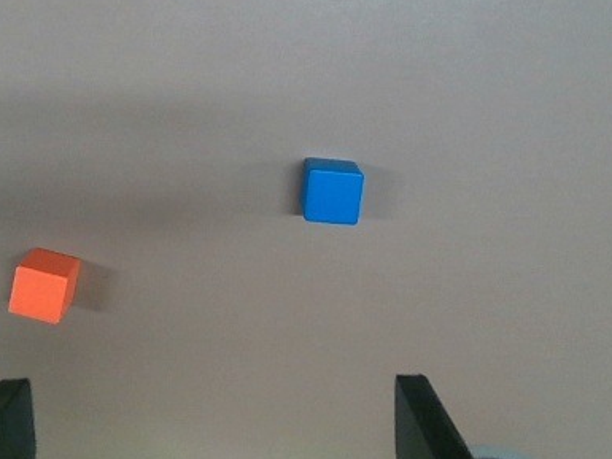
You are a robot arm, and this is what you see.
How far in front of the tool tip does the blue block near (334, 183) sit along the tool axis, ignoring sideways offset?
Roughly 389 millimetres.
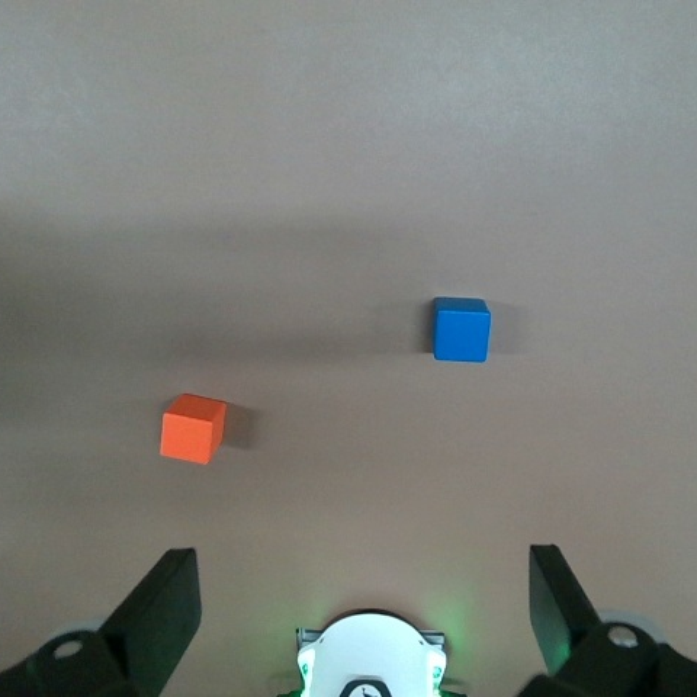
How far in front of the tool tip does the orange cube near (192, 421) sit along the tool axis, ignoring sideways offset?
Roughly 388 millimetres.
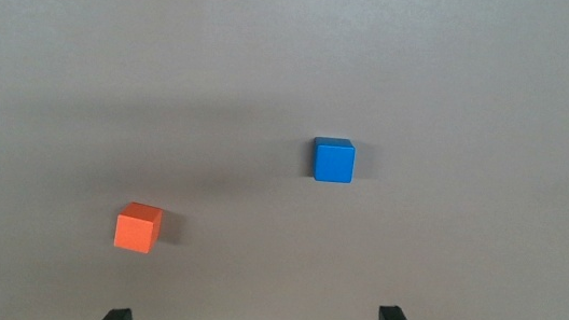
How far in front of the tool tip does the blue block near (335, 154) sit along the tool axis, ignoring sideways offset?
Roughly 381 millimetres.
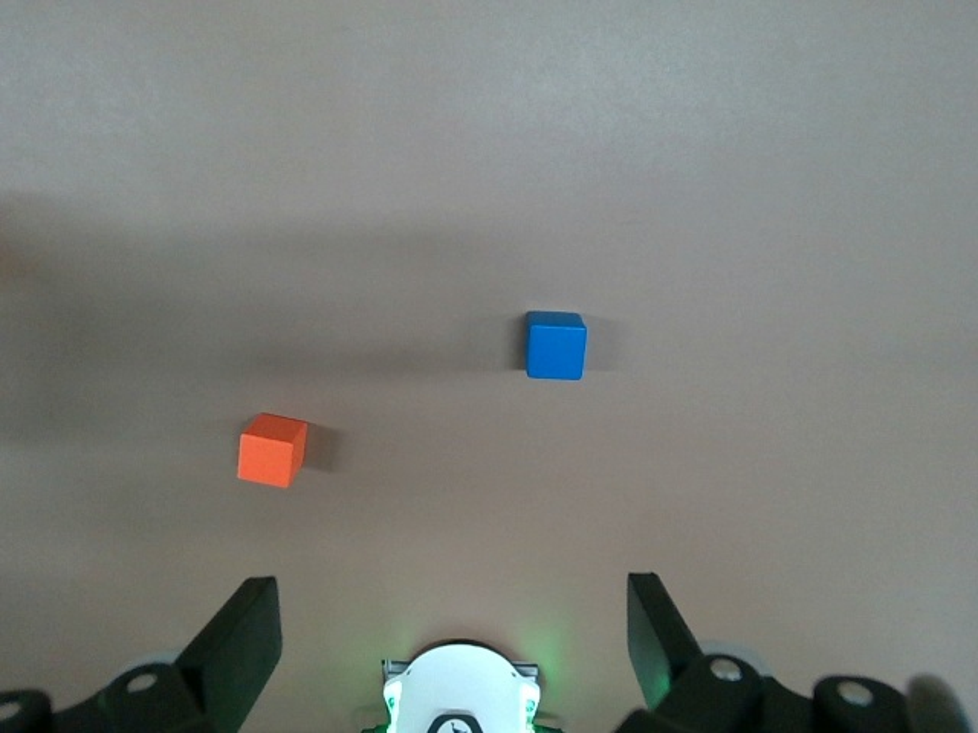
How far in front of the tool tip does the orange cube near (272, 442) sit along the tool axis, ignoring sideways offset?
Roughly 386 millimetres.
